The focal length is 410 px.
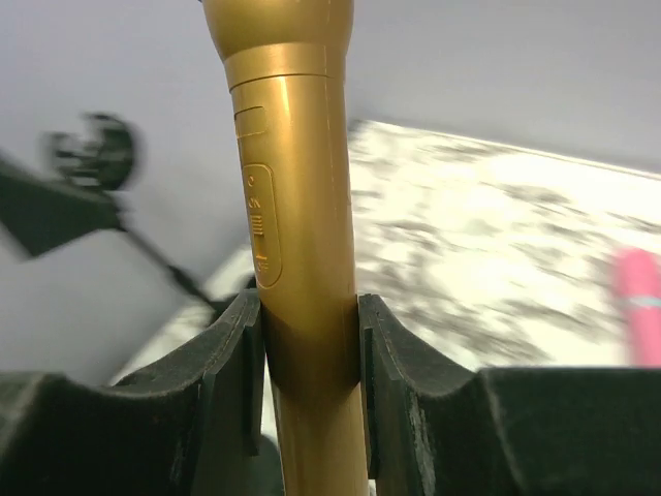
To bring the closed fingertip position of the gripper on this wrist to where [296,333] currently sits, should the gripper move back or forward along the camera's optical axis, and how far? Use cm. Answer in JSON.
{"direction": "back", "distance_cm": 2.5}

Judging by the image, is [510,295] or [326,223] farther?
[510,295]

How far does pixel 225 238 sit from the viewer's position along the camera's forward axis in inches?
29.98

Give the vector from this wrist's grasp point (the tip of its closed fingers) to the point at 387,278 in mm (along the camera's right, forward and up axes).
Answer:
(84, 430, -21)

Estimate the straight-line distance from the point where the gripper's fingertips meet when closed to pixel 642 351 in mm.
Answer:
383

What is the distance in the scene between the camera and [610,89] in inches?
19.00

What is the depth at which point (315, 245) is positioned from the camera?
119mm

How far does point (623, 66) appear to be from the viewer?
455 millimetres

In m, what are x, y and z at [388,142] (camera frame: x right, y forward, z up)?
(0.106, 0.773, 0.206)

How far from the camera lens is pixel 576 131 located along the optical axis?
55.7 cm

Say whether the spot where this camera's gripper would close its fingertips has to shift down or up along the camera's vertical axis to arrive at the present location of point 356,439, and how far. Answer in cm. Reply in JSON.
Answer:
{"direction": "down", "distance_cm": 4.5}

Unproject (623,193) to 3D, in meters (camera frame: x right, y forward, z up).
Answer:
(0.375, 0.518, 0.073)

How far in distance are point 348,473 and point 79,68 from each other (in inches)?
23.69

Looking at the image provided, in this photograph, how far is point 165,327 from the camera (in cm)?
73.9

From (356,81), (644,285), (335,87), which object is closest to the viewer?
(335,87)

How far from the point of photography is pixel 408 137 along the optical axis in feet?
2.492

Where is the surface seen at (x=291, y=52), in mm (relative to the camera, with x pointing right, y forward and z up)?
(-11, 108, 53)

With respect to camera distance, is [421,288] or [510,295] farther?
[421,288]

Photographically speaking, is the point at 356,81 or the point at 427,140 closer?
the point at 427,140

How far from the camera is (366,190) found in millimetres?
713

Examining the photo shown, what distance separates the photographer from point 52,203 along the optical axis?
0.221m

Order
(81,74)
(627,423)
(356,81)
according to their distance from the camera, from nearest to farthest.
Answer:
(627,423) < (81,74) < (356,81)

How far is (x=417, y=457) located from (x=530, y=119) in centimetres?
64.2

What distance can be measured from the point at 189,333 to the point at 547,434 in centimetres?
69.4

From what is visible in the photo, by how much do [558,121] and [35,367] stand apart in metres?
0.852

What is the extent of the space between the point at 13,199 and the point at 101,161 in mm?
226
